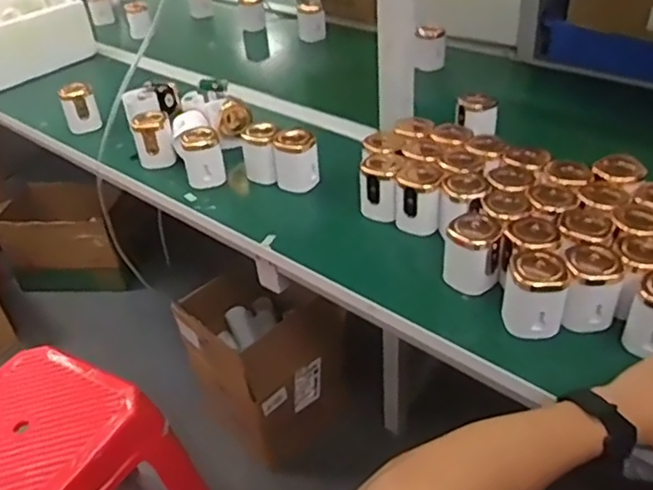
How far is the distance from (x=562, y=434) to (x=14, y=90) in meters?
1.24

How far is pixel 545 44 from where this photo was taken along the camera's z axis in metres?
1.16

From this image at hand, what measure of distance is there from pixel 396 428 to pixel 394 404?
0.178ft

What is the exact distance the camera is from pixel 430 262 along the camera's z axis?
80.2 cm

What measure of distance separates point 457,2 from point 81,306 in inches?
52.20

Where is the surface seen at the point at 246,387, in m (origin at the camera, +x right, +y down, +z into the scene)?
(-0.156, 0.277, 1.202)

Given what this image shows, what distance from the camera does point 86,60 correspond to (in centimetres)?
136.7

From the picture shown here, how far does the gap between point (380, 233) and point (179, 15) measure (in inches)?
40.09

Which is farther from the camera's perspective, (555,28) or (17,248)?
(17,248)

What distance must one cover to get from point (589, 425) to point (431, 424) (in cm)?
88.1

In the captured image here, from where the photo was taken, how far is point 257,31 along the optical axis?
1.48m

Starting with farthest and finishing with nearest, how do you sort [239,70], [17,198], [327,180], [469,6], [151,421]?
[17,198]
[239,70]
[469,6]
[151,421]
[327,180]

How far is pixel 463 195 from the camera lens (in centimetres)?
71.5

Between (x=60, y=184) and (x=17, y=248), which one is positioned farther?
(x=60, y=184)

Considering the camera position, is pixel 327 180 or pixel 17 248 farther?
pixel 17 248

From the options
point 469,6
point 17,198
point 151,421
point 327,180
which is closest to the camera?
point 327,180

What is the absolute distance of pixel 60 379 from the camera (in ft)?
3.22

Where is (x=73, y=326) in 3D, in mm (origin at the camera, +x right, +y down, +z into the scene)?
(-739, 239, 1805)

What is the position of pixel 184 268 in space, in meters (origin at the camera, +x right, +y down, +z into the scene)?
(-0.359, 0.060, 1.559)

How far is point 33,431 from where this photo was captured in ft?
3.00

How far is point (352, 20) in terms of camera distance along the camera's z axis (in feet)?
4.61

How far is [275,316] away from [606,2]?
35.72 inches

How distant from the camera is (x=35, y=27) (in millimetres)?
1280
